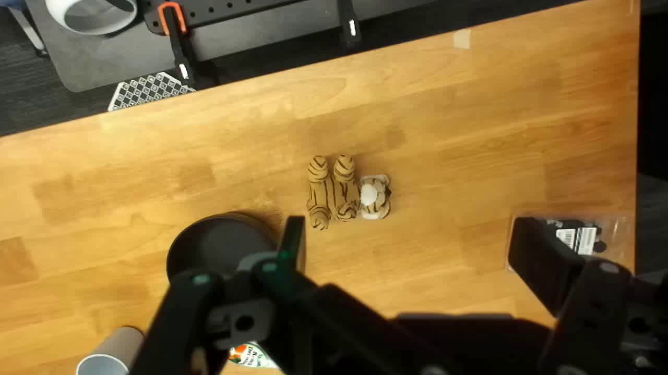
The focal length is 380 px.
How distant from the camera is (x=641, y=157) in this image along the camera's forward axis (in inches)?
29.34

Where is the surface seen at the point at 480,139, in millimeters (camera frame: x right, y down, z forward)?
(225, -77, 592)

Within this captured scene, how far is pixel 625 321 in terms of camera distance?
0.285 ft

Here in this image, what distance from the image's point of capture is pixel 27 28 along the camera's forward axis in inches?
43.73

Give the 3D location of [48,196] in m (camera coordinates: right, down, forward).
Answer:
(-0.445, 0.010, 0.595)

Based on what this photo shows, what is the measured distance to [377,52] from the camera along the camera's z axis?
1.811 ft

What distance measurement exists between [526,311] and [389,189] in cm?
33.9

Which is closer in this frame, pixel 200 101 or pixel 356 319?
pixel 356 319

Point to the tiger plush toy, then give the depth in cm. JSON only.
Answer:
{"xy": [334, 193], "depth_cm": 58.1}

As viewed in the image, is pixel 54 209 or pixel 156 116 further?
pixel 54 209

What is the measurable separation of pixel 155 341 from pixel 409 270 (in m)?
0.598

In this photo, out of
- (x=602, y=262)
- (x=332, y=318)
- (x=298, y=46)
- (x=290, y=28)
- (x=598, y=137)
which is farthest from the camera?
(x=298, y=46)

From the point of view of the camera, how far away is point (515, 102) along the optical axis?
579 millimetres

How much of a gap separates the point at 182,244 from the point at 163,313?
0.514 meters

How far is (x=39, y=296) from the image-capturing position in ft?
2.115

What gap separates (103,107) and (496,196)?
1300 millimetres

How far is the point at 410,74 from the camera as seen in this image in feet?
1.842

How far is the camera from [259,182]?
599 mm

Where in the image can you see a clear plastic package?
(600, 240)
